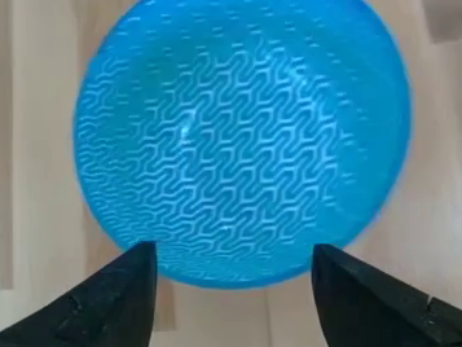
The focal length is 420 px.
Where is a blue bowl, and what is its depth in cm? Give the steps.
Location: (242, 113)
Edges: (106, 37), (379, 208)
Size in the image = √((379 − 106)² + (208 − 37)²) = 322 px
Physical size ≈ 11.9 cm
Distance from the camera = focal length × physical size ÷ size in the image = 420 × 11.9 ÷ 322 = 15.5 cm
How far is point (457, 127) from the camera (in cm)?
18.2
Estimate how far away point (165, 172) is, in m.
0.168
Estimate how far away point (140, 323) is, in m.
0.085
